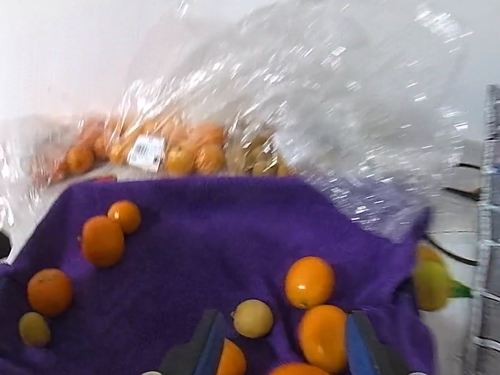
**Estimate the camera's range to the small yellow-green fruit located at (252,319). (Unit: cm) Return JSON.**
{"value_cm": 19.6}

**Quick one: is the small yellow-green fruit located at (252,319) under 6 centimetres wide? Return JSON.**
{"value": true}

